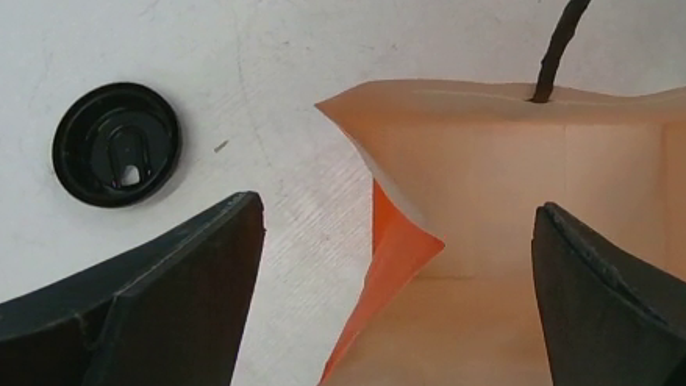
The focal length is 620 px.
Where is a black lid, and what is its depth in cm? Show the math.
Position in the image: (117, 141)
Opposite edges: (53, 145), (180, 145)
Apparent size = 180 - 53 = 127 px
Actual size: about 8.9 cm
Distance from the camera = focal length * actual size / apparent size = 620 * 8.9 / 127 = 43.4 cm
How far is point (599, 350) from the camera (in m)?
0.093
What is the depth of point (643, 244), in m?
0.397
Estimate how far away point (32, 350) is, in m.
0.063
